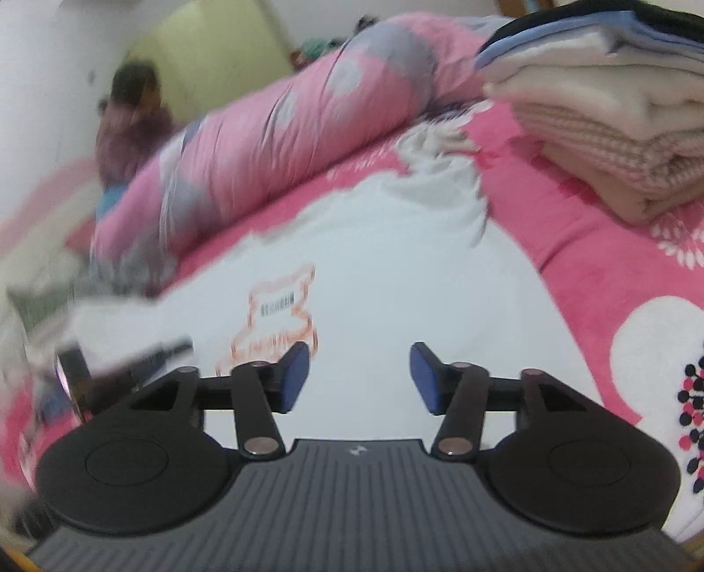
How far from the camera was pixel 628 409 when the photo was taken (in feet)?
0.45

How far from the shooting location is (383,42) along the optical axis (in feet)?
2.05

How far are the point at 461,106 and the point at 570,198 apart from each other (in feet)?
1.75

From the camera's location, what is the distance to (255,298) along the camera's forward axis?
0.41 metres

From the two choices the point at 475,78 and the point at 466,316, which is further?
the point at 475,78

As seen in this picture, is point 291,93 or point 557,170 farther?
point 291,93

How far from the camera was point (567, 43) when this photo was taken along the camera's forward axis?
180 millimetres

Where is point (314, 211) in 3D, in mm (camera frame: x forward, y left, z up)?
(553, 77, 115)

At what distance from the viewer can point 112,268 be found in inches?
22.92

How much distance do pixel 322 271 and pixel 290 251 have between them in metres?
0.11

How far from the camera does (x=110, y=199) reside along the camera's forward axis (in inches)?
31.01

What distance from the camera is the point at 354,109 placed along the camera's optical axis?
2.138 feet

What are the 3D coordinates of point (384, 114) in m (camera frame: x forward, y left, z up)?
(0.684, -0.056, 0.371)

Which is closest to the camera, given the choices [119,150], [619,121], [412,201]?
[619,121]

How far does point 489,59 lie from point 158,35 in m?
2.76

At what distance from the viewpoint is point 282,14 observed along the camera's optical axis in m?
1.90

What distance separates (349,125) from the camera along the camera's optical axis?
0.67 m

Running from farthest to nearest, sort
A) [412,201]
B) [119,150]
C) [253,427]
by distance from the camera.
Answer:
1. [119,150]
2. [412,201]
3. [253,427]

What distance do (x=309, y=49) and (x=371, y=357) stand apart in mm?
2616

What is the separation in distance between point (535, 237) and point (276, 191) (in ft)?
1.88

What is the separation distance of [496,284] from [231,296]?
1.146 feet

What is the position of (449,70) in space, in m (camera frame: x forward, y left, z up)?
(0.664, -0.215, 0.503)

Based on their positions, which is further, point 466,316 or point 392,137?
point 392,137
